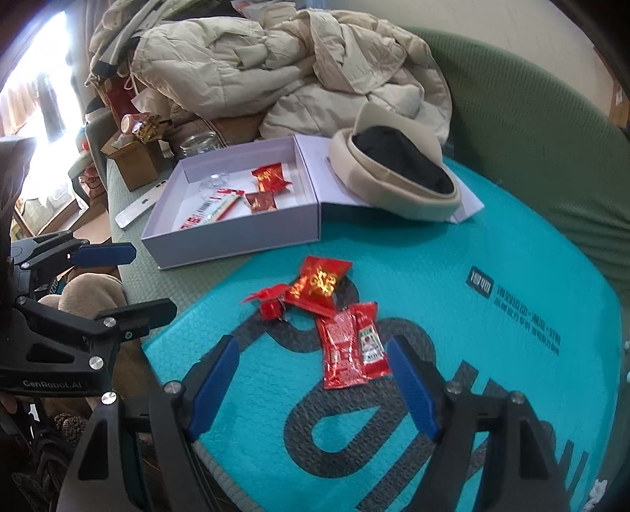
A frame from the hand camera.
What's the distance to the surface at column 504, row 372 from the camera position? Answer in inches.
7.2 inches, roughly.
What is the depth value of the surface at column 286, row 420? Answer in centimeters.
About 18.0 centimeters.
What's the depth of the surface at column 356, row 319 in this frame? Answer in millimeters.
The camera is 228 millimeters from the surface at column 356, row 319.
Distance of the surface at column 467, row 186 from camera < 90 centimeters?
Yes.
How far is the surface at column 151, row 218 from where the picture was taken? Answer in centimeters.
26.9 centimeters, roughly.
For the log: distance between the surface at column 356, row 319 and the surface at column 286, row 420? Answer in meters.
~0.115 meters
